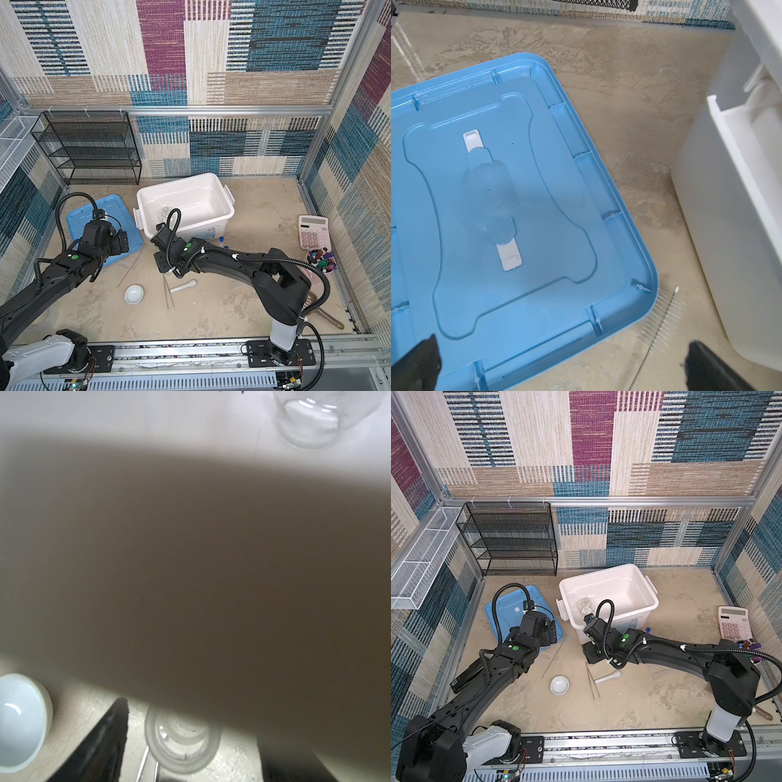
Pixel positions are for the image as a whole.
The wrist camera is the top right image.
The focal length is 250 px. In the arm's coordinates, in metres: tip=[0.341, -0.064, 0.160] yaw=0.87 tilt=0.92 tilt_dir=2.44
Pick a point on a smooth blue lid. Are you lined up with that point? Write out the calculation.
Smooth blue lid: at (488, 212)
Spot straight below the gripper: (559, 350)
Error right in the picture ≈ -0.073 m
Error up in the picture ≈ 0.120 m
Picture right, in the arm's axes = (cos(yaw), sin(yaw)) = (cos(0.87), sin(0.87)) = (0.645, 0.764)
Picture up, in the arm's axes = (-sin(yaw), cos(yaw)) = (-0.764, 0.645)
Move = error right × picture right + error up × picture up = -0.073 × (0.645, 0.764) + 0.120 × (-0.764, 0.645) = (-0.139, 0.022) m
Target = tip + move = (0.341, -0.064) + (-0.139, 0.022) = (0.202, -0.042) m
Distance to move = √((-0.139)² + 0.022²) = 0.141 m
Lined up (within 0.02 m)? 0.141 ≥ 0.02, so no
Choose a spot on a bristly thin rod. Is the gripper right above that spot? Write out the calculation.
Bristly thin rod: at (661, 323)
Spot straight below the gripper: (559, 350)
Error right in the picture ≈ 0.093 m
Error up in the picture ≈ 0.018 m
Picture right, in the arm's axes = (cos(yaw), sin(yaw)) = (cos(0.87), sin(0.87)) = (0.645, 0.764)
Picture up, in the arm's axes = (-sin(yaw), cos(yaw)) = (-0.764, 0.645)
Move = error right × picture right + error up × picture up = 0.093 × (0.645, 0.764) + 0.018 × (-0.764, 0.645) = (0.046, 0.083) m
Target = tip + move = (0.341, -0.064) + (0.046, 0.083) = (0.387, 0.019) m
Distance to move = √(0.046² + 0.083²) = 0.095 m
Lined up (within 0.02 m)? 0.095 ≥ 0.02, so no
